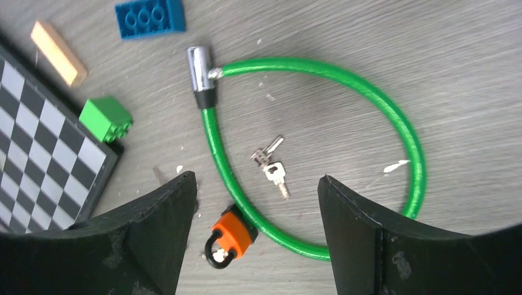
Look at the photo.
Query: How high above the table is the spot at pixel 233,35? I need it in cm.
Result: About 0.0 cm.
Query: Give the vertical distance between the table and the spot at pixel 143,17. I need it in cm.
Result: About 2.0 cm.
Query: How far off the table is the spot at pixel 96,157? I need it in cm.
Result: About 2.0 cm.
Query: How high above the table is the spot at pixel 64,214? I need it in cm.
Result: About 2.0 cm.
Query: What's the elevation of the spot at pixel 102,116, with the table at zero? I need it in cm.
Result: About 3.1 cm.
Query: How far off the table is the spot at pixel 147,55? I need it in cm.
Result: About 0.0 cm.
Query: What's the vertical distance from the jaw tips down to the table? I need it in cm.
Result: About 11.4 cm.
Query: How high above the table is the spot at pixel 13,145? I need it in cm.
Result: About 2.0 cm.
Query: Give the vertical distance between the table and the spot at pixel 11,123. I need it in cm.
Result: About 2.0 cm.
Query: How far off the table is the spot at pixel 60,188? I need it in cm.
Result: About 2.0 cm.
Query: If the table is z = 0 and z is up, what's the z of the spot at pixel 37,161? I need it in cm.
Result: About 2.0 cm.
